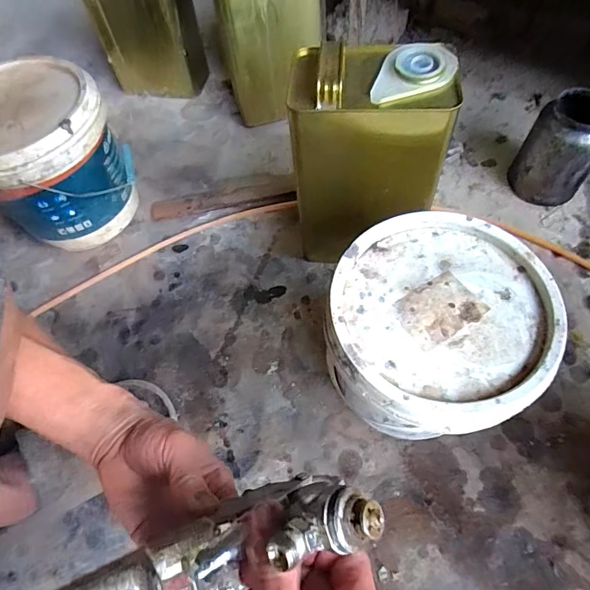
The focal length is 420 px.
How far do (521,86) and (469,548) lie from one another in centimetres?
76.3

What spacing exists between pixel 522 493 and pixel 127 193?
0.660 meters

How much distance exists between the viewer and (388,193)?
1.602ft

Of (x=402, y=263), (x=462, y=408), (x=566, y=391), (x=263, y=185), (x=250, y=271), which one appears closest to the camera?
(x=462, y=408)

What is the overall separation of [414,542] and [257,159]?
607 millimetres

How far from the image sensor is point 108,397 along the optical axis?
347 millimetres

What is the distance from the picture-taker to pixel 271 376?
544 millimetres

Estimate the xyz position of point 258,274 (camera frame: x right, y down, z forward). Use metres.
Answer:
(-0.053, -0.030, 0.616)

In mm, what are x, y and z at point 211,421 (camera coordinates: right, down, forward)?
(-104, 158, 522)

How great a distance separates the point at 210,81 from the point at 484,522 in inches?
34.40

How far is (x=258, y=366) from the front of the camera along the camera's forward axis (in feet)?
1.807

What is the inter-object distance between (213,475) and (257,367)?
0.788 ft

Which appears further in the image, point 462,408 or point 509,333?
point 509,333

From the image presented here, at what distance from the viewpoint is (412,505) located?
462 millimetres

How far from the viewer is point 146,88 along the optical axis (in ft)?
2.926

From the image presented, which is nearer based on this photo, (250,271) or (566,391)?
(566,391)

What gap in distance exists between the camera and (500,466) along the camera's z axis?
47.6 cm

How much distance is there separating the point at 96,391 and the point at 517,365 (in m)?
0.351

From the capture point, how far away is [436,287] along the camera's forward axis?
389 millimetres

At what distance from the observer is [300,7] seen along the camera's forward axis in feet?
2.074

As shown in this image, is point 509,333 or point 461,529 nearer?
point 509,333

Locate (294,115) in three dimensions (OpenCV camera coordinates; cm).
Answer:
(-0.1, -17.4, 40.5)

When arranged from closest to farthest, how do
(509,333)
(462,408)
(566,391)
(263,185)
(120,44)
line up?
(462,408) < (509,333) < (566,391) < (263,185) < (120,44)
